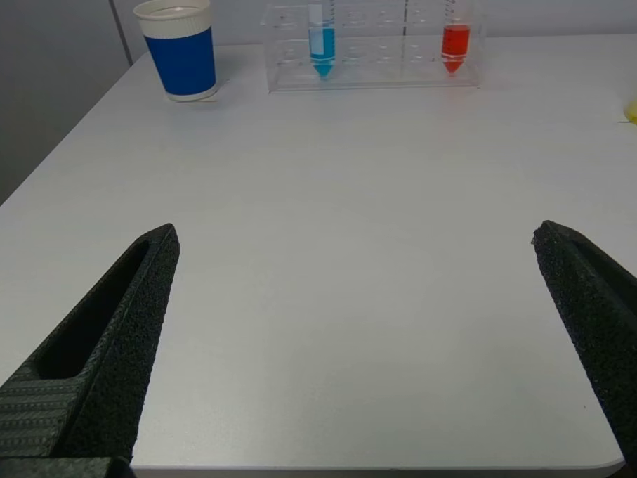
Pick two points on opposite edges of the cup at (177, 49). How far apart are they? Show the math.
True size ~ 6.7 cm
Endpoints: (149, 52), (213, 47)
Size in the image = sqrt((213 - 149)**2 + (52 - 47)**2) = 64 px
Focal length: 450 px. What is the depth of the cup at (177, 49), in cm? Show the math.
Depth = focal length * true size / size in the image = 450 * 6.7 / 64 = 47.1 cm
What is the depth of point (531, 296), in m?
0.279
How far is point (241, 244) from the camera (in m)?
0.328
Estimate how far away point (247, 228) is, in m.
0.341
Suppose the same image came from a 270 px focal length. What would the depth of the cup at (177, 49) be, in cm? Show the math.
Depth = focal length * true size / size in the image = 270 * 6.7 / 64 = 28.3 cm
